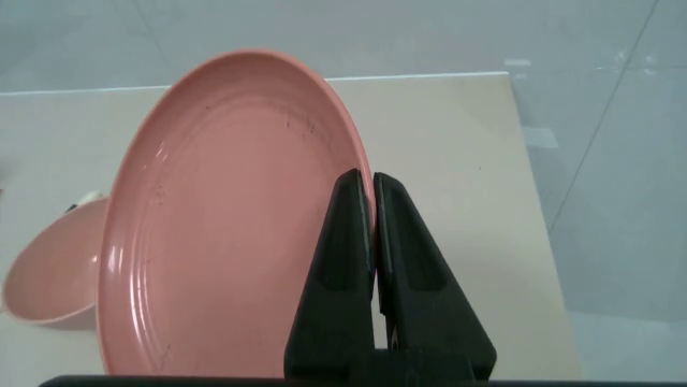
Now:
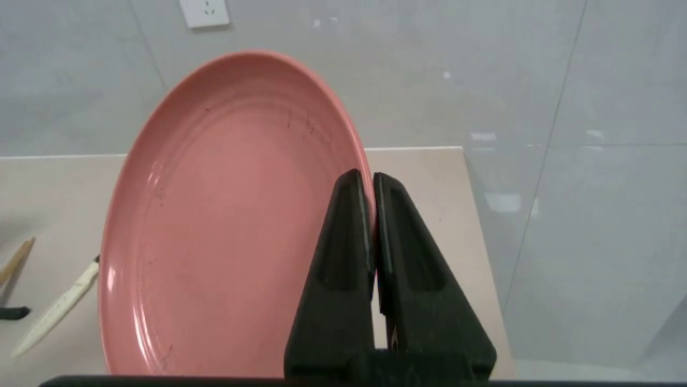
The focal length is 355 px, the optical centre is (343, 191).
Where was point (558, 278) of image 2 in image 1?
[608, 228]
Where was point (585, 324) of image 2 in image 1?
[631, 276]
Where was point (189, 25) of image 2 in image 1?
out of view
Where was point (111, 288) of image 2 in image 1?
moved
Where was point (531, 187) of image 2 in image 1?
[593, 122]
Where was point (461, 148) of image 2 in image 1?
[506, 74]
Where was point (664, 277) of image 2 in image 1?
out of view
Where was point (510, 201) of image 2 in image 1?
[562, 140]
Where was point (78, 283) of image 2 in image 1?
hidden
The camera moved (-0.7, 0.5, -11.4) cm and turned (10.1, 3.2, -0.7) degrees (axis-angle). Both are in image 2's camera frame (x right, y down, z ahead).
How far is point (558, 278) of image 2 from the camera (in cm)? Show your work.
Same point in image 1: (608, 228)
Lens distortion: small
Corrected for the turn = (608, 228) rotated by (-10.1, -3.2, 0.7) degrees = (586, 294)
Shift in x = 586 − 558 = 28 px
Pixels from centre = 586 − 343 = 243 px
Depth = (focal length × move right − pixels from centre × move ahead) / shift = (355 × (-0.7) − 243 × (-11.4)) / 28 = (-248.5 − (-2770.2)) / 28 = 2521.7 / 28 = 90.1 cm
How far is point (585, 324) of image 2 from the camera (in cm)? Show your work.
Same point in image 1: (631, 276)
Lens distortion: small
Corrected for the turn = (631, 276) rotated by (-10.1, -3.2, 0.7) degrees = (614, 344)
Shift in x = 614 − 585 = 29 px
Pixels from centre = 614 − 343 = 271 px
Depth = (focal length × move right − pixels from centre × move ahead) / shift = (355 × (-0.7) − 271 × (-11.4)) / 29 = (-248.5 − (-3089.4)) / 29 = 2840.9 / 29 = 98.0 cm
